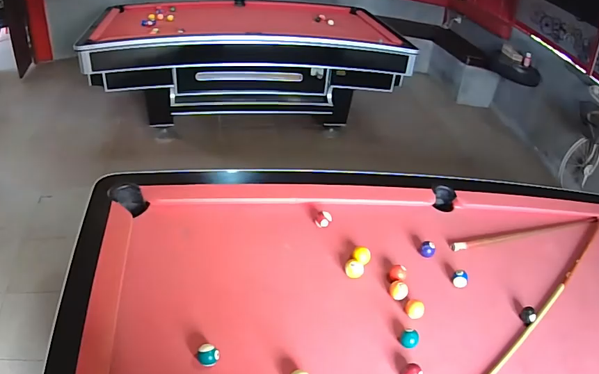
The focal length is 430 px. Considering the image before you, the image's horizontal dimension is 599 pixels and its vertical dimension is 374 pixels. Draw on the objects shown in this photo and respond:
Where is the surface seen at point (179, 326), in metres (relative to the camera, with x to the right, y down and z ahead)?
(-0.252, 0.296, 0.850)

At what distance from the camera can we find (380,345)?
89.5 centimetres

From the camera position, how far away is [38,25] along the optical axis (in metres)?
3.477

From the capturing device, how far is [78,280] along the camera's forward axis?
0.864 meters

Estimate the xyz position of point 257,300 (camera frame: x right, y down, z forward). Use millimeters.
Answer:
(-93, 255, 940)

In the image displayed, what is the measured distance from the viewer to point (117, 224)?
3.432 ft

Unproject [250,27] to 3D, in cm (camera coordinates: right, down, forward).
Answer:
(-26.2, -100.2, 252.8)

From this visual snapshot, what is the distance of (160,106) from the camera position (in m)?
2.523

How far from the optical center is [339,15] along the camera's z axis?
9.802ft

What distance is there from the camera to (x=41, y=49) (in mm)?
3602

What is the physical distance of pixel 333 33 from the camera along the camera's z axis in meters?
2.552

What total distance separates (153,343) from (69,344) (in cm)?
17.8

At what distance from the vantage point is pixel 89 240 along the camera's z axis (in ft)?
3.175
